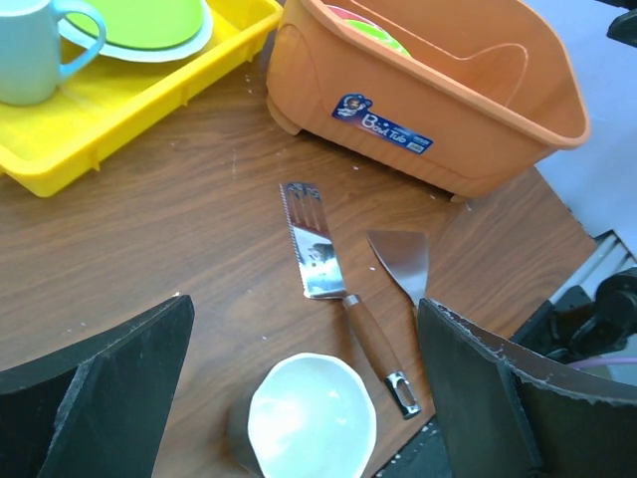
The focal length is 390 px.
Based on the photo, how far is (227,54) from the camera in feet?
1.366

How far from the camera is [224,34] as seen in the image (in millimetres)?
506

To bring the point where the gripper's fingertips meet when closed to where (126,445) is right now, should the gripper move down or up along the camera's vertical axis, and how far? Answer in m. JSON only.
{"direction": "down", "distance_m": 0.028}

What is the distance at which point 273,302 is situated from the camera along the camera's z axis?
0.379 metres

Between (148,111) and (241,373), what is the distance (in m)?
0.261

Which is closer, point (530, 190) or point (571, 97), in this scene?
point (571, 97)

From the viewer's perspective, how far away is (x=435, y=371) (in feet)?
0.408

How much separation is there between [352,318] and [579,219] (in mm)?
580

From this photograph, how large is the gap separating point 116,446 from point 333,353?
0.300 meters

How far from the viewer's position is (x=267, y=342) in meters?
0.359

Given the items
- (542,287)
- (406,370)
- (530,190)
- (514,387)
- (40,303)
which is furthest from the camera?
(530,190)

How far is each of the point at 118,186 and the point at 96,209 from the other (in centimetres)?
3.1

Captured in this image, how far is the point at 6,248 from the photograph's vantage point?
1.008 feet

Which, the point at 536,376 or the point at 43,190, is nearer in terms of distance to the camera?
the point at 536,376

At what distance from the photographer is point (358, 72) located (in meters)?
0.373

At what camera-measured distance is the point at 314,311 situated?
1.287 feet

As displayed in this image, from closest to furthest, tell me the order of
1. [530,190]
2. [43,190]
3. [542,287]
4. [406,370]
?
[43,190] → [406,370] → [542,287] → [530,190]

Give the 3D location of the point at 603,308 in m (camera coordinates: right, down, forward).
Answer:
(0.310, 0.073, 0.427)

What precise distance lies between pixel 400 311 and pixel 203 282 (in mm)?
215

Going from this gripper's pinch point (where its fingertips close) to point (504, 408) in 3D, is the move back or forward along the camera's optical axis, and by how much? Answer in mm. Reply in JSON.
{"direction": "back", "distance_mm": 70}

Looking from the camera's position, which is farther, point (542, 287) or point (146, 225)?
point (542, 287)

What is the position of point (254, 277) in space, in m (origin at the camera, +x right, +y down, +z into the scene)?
(-0.069, 0.035, 0.382)

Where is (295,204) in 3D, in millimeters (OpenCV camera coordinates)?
(-34, -42, 439)

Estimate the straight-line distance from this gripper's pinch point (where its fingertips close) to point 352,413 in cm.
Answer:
14.7

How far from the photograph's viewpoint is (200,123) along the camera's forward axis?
1.428 feet

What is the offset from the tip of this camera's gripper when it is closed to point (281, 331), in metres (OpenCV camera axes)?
(-0.033, 0.060, 0.221)

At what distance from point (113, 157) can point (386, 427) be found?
372mm
